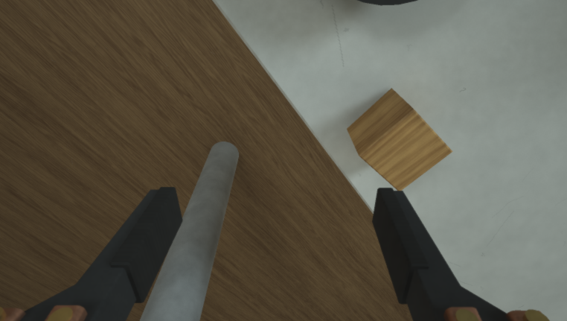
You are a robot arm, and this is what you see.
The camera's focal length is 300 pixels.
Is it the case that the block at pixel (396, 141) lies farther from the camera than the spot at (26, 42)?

No.

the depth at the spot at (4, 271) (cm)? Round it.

124 cm.

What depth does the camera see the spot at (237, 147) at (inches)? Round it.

38 in.

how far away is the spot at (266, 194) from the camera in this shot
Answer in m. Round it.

1.06 m.

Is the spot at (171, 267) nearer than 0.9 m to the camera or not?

Yes.

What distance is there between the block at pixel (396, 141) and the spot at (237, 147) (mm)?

810 mm.

